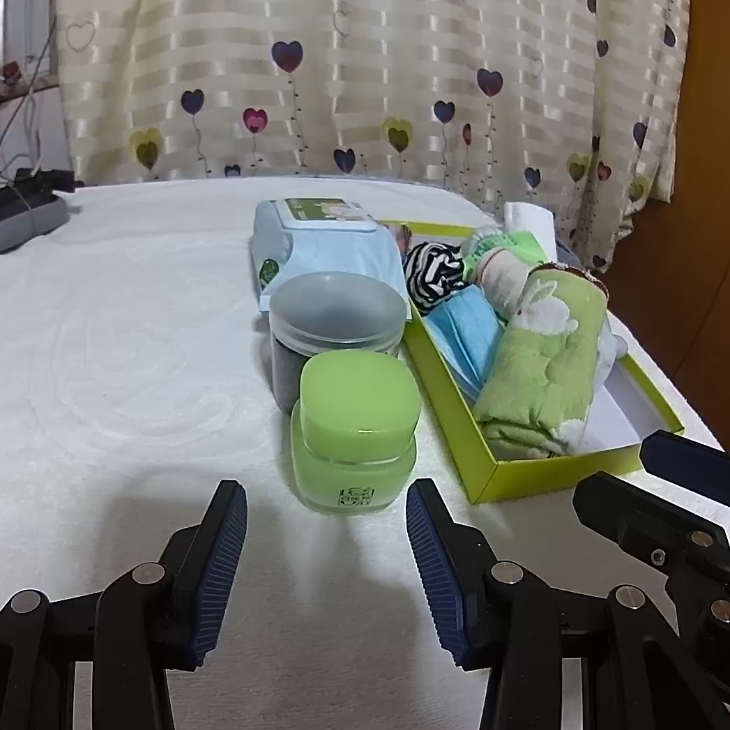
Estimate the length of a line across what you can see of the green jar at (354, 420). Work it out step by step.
Physical size: about 7.1 cm
Endpoints: (345, 514), (362, 348)
Size in the image = sqrt((362 - 345)^2 + (514 - 348)^2) = 167 px
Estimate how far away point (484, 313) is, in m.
0.253
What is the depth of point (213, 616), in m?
0.079
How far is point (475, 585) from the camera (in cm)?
7.4
